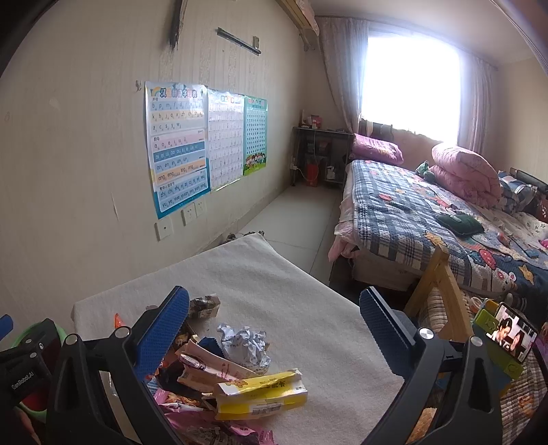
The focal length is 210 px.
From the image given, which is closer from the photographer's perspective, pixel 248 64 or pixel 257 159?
pixel 248 64

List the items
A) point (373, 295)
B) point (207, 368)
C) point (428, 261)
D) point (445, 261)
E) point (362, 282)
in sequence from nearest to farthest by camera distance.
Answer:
point (373, 295) → point (207, 368) → point (445, 261) → point (428, 261) → point (362, 282)

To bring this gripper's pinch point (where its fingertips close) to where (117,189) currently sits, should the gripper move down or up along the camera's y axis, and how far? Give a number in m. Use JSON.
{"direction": "up", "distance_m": 0.185}

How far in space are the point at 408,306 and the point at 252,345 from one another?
1.771ft

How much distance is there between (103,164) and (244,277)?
1.971 ft

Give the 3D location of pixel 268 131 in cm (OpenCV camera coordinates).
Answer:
(-4.3, -86.9, 169.0)

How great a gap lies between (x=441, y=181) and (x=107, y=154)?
2.200 meters

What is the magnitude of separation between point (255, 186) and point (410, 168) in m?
2.075

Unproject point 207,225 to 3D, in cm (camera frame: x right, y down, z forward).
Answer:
(-39.0, -3.4, 119.0)

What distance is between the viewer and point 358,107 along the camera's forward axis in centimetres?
214.5

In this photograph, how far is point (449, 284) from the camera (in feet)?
1.102

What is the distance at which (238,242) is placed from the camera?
59.2 cm

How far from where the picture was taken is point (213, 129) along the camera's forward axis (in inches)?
40.12

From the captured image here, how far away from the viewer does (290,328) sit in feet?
1.152

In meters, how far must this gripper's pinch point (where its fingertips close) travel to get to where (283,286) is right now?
0.328

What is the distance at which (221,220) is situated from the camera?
132.3 centimetres

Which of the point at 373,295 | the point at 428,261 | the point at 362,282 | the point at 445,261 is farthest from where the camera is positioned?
the point at 362,282

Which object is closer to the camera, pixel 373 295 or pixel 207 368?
pixel 373 295

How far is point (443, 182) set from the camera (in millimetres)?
1339

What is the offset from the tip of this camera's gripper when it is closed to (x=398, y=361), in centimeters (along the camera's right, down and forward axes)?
(4.8, 1.5, -6.9)

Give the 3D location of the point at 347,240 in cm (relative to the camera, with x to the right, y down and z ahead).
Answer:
(20.7, 2.7, 56.5)

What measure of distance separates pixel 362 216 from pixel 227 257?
445 mm

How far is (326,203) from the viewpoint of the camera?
2.137 metres

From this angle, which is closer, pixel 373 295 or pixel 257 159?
pixel 373 295

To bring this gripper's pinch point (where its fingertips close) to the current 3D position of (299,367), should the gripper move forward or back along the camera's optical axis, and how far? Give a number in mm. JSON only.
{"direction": "forward", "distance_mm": 152}

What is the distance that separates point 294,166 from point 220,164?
1.461 meters

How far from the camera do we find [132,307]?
34.9cm
